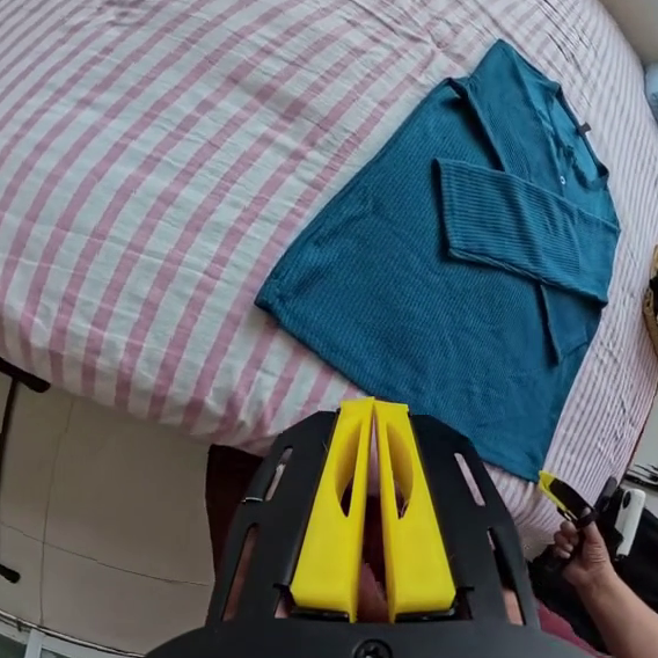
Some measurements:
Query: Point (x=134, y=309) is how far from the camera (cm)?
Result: ~28.7 centimeters.
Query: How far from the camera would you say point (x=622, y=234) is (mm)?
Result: ~663 millimeters.
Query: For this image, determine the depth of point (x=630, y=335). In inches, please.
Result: ~27.8 inches.
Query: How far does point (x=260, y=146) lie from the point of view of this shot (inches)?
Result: ~13.2 inches.
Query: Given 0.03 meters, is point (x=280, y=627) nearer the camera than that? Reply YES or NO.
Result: NO.
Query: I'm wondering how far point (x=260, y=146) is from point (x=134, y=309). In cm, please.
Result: ~21.3 centimeters.
